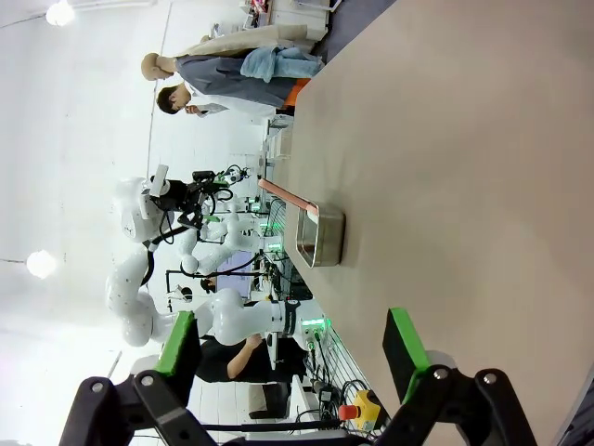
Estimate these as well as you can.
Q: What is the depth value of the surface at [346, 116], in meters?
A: I'd say 0.659 meters.
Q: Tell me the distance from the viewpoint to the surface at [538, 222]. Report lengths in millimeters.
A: Somewhere near 214 millimeters.
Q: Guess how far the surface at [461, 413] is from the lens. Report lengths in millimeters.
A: Estimated at 83 millimeters.
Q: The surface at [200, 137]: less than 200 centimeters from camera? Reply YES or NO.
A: NO.
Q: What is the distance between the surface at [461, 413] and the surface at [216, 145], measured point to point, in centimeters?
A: I'd say 496.7 centimeters.
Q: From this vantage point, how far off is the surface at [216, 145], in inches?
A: About 185.8 inches.
